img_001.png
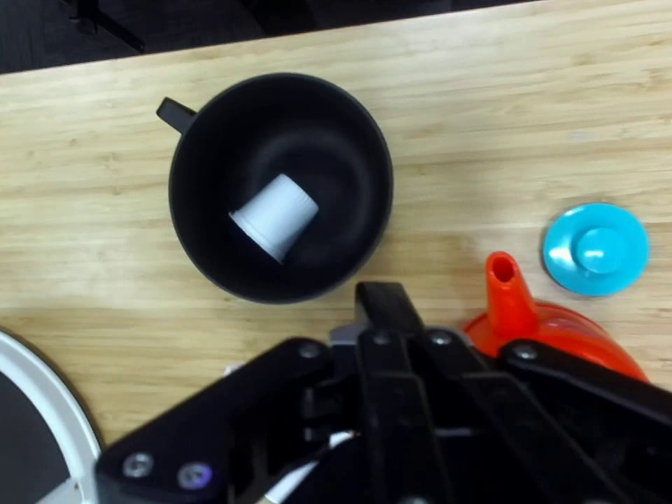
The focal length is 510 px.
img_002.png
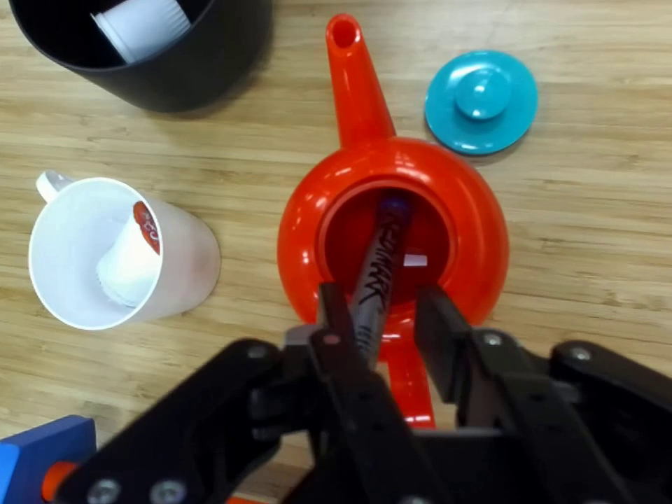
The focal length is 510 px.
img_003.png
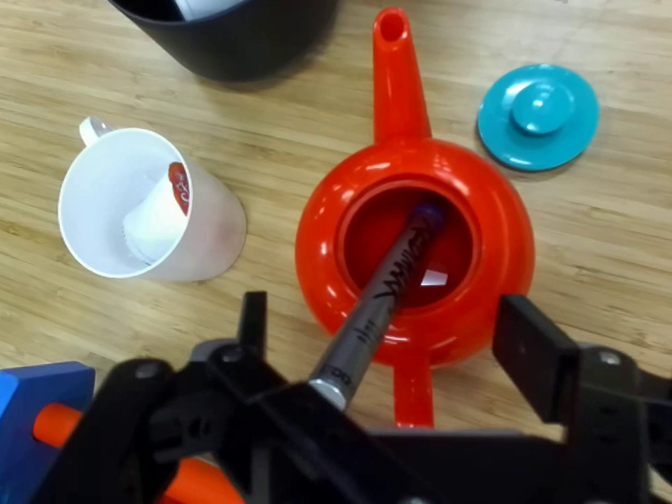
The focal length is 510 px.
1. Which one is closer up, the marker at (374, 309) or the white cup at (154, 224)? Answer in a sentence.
In the depth comparison of the marker at (374, 309) and the white cup at (154, 224), the closer one is the marker.
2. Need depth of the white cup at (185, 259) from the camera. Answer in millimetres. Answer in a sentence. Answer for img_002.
Relative to the camera, the white cup at (185, 259) sits at a depth of 254 millimeters.
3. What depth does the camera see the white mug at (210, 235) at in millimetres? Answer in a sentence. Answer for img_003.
The white mug at (210, 235) is at a depth of 256 millimeters.
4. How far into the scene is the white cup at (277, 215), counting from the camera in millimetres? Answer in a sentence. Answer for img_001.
From the lens, the white cup at (277, 215) is about 330 millimeters away.
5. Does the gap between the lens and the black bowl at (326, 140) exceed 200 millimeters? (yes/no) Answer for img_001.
yes
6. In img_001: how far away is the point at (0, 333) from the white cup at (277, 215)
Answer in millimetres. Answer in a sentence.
The distance separating the white cup at (277, 215) and the point at (0, 333) is roughly 261 millimeters.
